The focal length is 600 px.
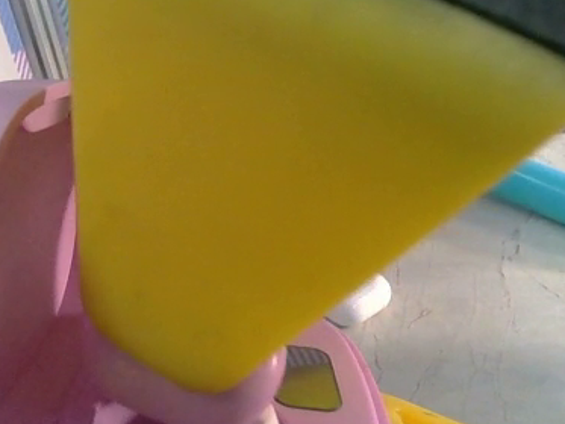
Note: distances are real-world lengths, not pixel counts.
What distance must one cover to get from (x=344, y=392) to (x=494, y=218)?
0.408 meters

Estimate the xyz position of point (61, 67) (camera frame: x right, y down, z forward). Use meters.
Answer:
(-0.291, -0.191, 0.755)

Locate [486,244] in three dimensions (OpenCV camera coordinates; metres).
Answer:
(0.141, 0.023, 0.430)

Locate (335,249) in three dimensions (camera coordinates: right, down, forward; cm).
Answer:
(0.3, 0.2, 3.9)

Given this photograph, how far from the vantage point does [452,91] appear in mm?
32

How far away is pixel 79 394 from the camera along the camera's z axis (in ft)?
0.216

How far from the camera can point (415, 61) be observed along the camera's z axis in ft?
0.106

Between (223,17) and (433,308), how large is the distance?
36.7 centimetres

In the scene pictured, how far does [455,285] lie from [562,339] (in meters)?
0.070

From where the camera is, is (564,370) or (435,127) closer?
(435,127)

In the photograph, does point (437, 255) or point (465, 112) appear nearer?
point (465, 112)

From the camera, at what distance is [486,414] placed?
313 millimetres

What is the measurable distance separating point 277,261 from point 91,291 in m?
0.018

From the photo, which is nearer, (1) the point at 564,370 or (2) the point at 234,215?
(2) the point at 234,215

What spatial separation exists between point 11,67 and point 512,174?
593 mm

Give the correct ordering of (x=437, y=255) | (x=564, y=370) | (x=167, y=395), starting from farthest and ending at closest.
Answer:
(x=437, y=255), (x=564, y=370), (x=167, y=395)

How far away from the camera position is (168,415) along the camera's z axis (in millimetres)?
54

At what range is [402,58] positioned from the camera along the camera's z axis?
1.28 inches

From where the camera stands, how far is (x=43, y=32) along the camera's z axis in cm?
72.3

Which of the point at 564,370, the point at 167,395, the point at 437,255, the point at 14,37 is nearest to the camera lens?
the point at 167,395

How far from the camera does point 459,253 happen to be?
424 mm

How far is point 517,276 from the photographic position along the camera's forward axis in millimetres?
399

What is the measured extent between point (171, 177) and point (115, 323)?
0.054ft
